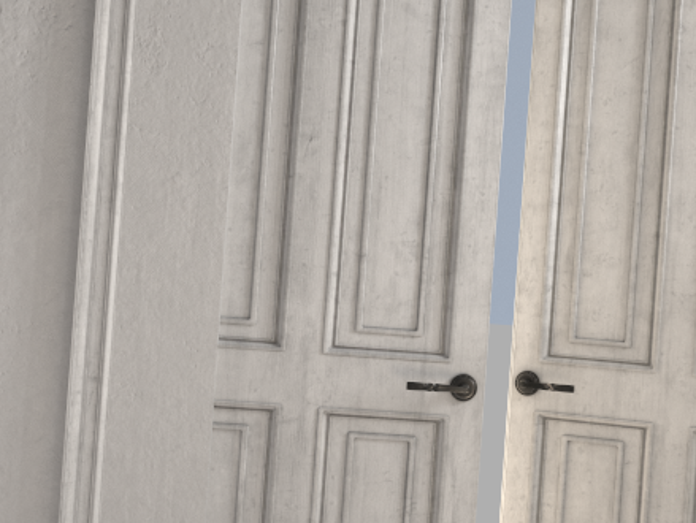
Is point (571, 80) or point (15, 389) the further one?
point (571, 80)

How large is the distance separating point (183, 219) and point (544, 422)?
1.33 m

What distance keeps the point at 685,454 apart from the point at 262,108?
1.66 m

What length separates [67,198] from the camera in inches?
161

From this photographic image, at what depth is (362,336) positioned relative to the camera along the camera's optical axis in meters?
4.13

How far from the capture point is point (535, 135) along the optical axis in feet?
14.8

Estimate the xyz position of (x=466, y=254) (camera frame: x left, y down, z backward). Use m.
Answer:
(-0.35, -0.02, -4.11)

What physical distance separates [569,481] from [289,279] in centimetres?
114

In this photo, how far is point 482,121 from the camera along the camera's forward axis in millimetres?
4117

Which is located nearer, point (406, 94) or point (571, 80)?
point (406, 94)

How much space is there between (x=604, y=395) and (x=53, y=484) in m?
1.70

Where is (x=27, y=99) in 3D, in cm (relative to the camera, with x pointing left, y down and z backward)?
(93, -47, -410)

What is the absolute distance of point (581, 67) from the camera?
4470 millimetres

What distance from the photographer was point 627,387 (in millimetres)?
4354

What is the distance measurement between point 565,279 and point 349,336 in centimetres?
78

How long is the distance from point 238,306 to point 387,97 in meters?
0.76

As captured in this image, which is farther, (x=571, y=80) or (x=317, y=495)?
(x=571, y=80)

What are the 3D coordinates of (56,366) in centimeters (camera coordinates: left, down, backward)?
(84, 30, -409)

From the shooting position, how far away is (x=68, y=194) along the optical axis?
410 centimetres

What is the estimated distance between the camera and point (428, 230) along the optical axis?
4125mm

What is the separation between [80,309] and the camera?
4063 mm
